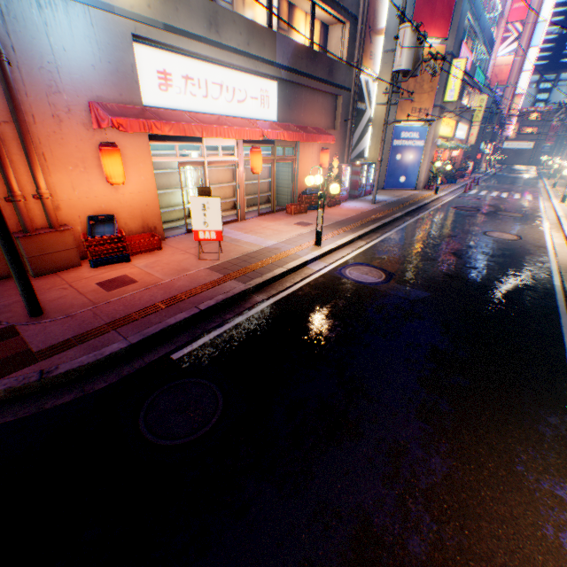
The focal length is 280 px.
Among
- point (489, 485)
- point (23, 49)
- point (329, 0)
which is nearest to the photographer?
point (489, 485)

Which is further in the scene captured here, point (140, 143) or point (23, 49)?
point (140, 143)

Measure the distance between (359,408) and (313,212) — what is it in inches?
458

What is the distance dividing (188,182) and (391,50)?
56.7 ft

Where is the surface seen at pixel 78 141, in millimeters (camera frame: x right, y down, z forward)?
(-4999, -3466, 6910)

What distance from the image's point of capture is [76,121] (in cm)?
678

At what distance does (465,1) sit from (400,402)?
26.5 m

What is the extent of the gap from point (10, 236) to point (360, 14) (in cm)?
1748

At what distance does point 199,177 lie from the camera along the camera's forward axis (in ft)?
39.1

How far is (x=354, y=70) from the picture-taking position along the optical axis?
1480 centimetres

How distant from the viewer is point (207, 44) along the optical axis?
8711 millimetres

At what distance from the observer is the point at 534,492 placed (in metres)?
2.91

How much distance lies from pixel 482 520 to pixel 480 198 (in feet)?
77.4

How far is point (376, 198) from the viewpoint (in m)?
18.7

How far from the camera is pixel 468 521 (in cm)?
267

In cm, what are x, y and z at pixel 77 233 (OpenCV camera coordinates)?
(-541, -131, 744)

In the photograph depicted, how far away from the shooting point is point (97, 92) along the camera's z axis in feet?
22.7

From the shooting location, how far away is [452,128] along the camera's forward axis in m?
25.8

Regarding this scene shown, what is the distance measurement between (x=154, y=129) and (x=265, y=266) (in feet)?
14.8

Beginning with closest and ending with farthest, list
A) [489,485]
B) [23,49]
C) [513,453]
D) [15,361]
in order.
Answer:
1. [489,485]
2. [513,453]
3. [15,361]
4. [23,49]

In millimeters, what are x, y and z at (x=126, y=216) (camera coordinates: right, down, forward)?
(-4589, -1952, 8273)

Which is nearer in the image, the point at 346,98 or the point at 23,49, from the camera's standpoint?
the point at 23,49

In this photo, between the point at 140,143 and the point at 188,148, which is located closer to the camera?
the point at 140,143
